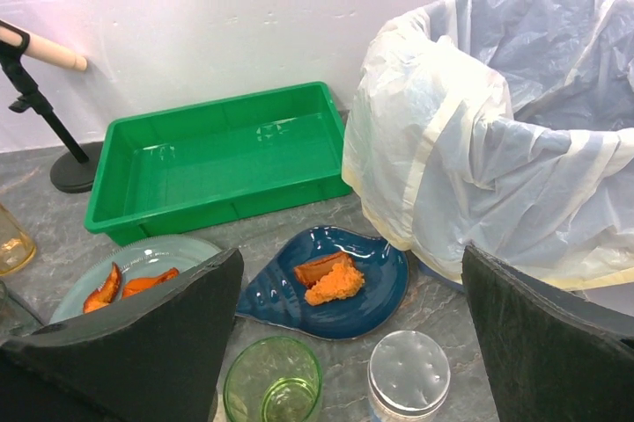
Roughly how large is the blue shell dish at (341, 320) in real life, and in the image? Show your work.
Physical span ≈ 16.9 cm
Edge pixels: (265, 266), (400, 300)
Span in the image = √((400 − 265)² + (300 − 266)²) = 139 px
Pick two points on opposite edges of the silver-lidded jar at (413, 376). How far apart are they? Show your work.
Physical span ≈ 5.6 cm
Edge pixels: (368, 376), (449, 376)
Span in the image = 449 − 368 = 81 px
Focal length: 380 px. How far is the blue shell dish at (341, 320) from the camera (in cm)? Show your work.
Distance from the camera = focal length × physical span / span in the image = 380 × 16.9 / 139 = 46.2 cm
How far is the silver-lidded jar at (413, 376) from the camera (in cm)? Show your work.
Distance from the camera = focal length × physical span / span in the image = 380 × 5.6 / 81 = 26.3 cm
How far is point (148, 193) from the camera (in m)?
0.60
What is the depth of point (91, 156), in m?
0.64
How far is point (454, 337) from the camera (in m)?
0.43
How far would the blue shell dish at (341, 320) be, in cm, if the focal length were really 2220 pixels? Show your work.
Distance from the camera = focal length × physical span / span in the image = 2220 × 16.9 / 139 = 269.9 cm
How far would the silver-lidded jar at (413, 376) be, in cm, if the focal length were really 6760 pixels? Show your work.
Distance from the camera = focal length × physical span / span in the image = 6760 × 5.6 / 81 = 467.4 cm
